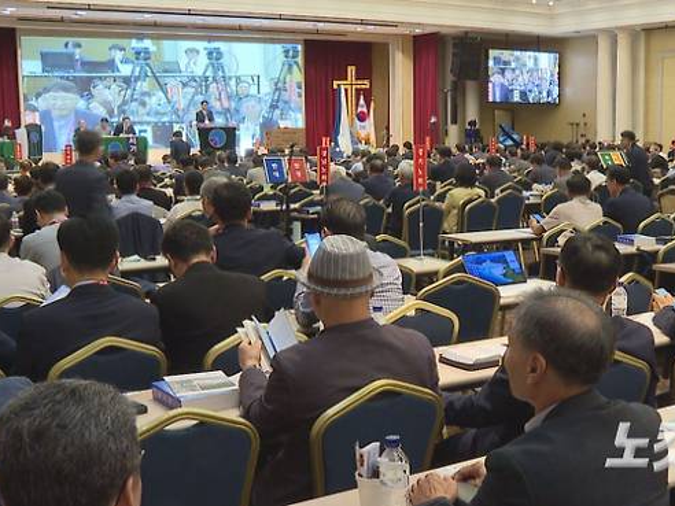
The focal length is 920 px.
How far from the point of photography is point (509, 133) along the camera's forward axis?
24.5m

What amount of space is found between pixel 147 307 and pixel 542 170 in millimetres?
9343

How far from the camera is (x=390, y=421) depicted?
9.02 feet

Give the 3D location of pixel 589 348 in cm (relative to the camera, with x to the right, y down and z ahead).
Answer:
(56, 21, 204)

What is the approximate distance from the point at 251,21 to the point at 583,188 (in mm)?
13696

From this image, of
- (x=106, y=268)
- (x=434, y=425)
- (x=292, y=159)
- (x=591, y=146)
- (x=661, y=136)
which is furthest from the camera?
(x=661, y=136)

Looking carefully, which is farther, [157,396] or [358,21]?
[358,21]

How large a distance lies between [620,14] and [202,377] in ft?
63.6

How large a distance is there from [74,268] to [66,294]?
0.38 feet

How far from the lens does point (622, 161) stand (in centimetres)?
1210

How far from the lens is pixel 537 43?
24407mm

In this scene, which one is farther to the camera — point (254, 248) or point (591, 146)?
point (591, 146)

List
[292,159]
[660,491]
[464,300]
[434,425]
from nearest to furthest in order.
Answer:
[660,491] < [434,425] < [464,300] < [292,159]

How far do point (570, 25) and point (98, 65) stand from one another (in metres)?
10.9

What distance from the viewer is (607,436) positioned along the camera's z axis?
6.38ft

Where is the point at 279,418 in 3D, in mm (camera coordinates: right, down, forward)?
(-174, 496, 2745)

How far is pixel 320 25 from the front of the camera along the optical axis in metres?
20.9

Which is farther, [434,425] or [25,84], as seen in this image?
[25,84]

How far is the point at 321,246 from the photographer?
2.88 meters

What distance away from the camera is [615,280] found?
129 inches

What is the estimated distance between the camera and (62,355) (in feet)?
11.5

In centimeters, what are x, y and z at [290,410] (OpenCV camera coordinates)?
(-14, 47, 272)

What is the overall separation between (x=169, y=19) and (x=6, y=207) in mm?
13394
